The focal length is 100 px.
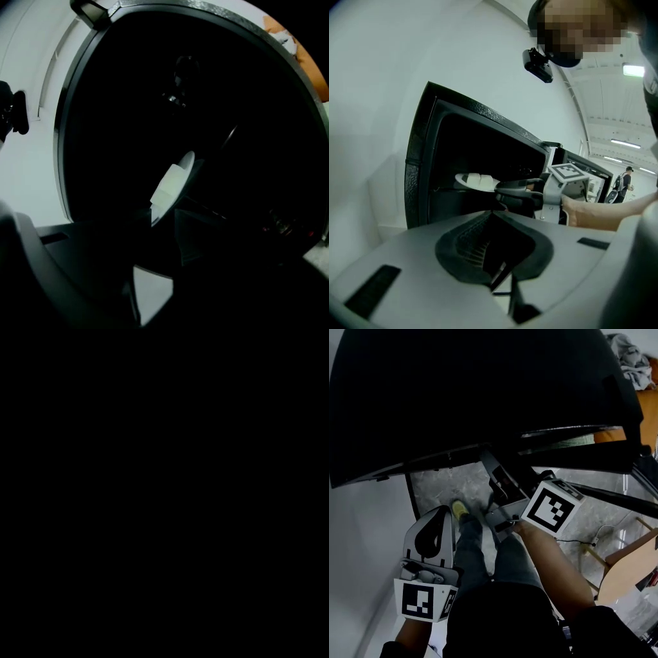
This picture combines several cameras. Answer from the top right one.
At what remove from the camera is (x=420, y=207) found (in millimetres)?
121

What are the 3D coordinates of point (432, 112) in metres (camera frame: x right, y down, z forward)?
(-0.079, -0.067, 0.104)

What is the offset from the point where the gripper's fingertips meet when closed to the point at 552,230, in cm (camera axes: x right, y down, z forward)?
(3.5, -0.7, -5.5)

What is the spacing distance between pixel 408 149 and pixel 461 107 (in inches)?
3.64

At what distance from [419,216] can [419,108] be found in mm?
158

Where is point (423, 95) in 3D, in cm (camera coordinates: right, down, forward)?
(-8.9, -8.8, 9.1)

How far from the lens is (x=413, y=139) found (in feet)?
0.331

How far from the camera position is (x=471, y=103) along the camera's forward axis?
5.10 inches

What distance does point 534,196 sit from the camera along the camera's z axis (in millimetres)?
166

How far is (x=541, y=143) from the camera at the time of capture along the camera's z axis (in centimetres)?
26.6

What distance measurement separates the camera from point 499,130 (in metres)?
0.171

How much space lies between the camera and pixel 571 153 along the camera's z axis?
0.873ft

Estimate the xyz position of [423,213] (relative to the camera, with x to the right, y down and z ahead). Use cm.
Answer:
(-11.1, 7.8, 12.5)

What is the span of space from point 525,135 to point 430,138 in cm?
19.1

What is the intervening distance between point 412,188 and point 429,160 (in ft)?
0.155

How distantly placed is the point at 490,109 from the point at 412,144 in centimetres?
12.9

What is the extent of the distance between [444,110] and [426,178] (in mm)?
97

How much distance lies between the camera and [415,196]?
0.377 feet

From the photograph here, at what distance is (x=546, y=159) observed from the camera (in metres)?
0.302
